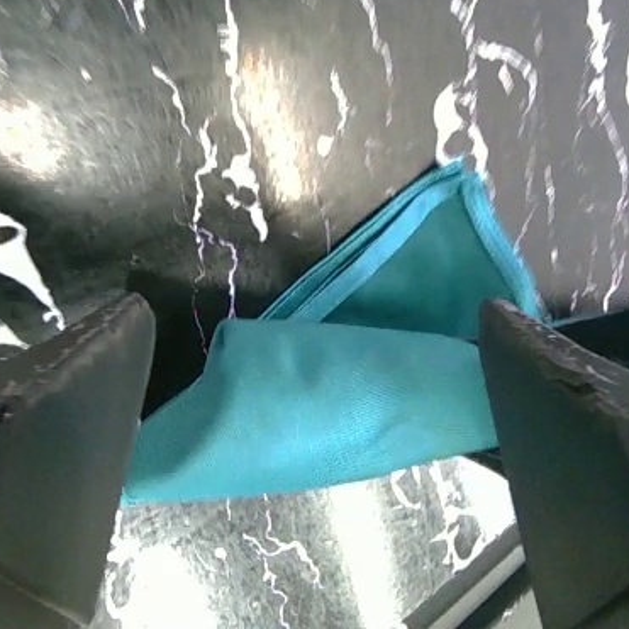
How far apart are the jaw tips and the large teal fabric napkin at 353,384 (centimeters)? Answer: From the fingertips, the distance to the large teal fabric napkin at 353,384 comes to 4.2 cm.
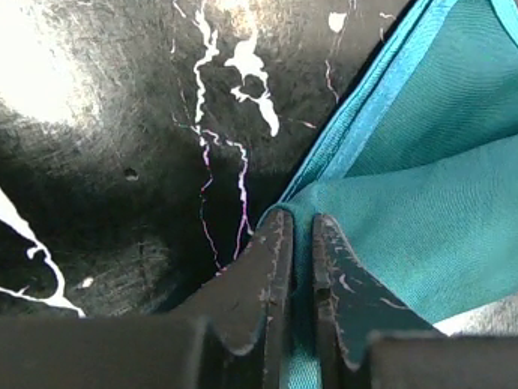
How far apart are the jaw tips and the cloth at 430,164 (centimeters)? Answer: From the fingertips, the distance to the cloth at 430,164 comes to 5.4 cm.
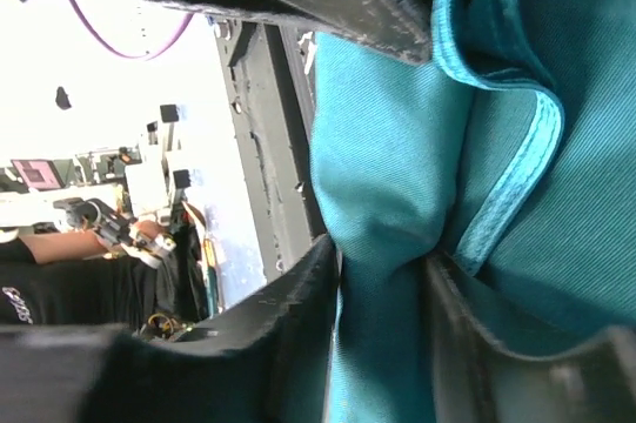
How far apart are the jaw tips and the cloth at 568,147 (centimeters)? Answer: From the fingertips, the distance to the cloth at 568,147 comes to 7.0 cm.
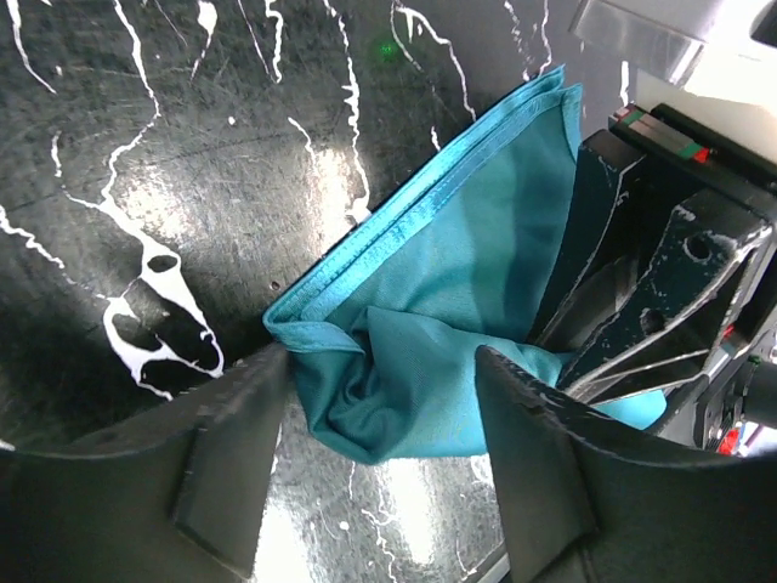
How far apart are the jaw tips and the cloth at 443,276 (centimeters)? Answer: From the fingertips, the distance to the cloth at 443,276 comes to 5.5 cm.
